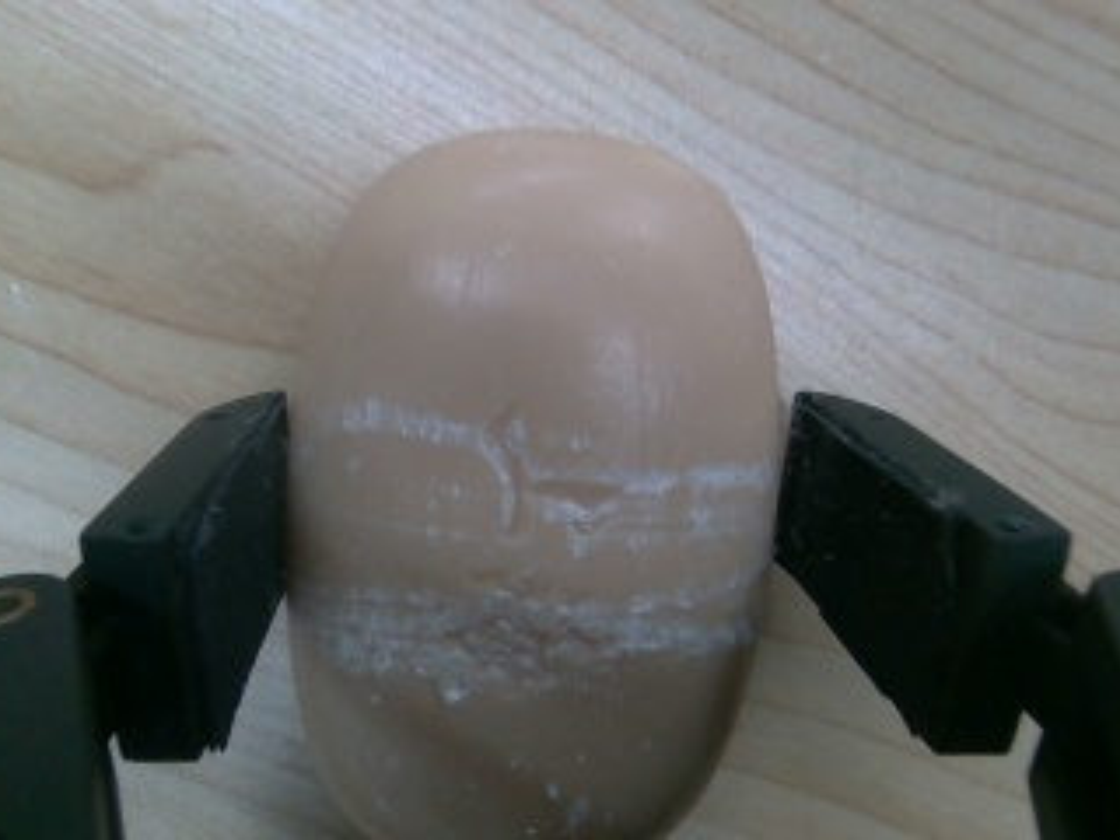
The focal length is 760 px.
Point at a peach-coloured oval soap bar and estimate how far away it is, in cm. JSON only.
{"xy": [537, 411], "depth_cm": 7.1}
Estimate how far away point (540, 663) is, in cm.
7.4
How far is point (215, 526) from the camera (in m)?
0.067
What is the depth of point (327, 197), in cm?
10.2
